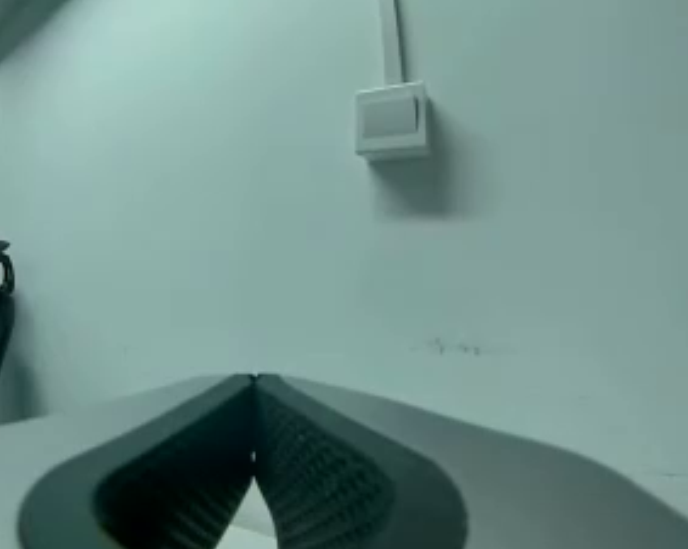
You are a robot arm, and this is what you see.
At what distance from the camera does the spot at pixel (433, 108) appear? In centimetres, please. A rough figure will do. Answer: 44 cm.
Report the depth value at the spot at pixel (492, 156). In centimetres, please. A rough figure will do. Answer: 42 cm.
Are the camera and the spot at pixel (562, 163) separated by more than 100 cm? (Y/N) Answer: N.
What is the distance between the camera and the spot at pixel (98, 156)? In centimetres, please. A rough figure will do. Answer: 73 cm.
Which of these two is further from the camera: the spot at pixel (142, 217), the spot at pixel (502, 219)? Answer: The spot at pixel (142, 217).
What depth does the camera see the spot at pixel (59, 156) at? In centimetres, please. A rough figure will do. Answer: 82 cm.
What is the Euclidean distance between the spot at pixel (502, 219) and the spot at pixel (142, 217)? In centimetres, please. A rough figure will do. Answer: 63 cm.
